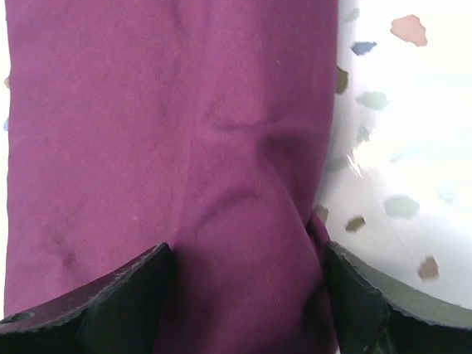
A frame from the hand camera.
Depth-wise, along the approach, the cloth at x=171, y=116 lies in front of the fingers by 5.1cm.
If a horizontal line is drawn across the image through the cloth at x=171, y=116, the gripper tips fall below it.
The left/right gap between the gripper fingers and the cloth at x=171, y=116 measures 3.7cm left.
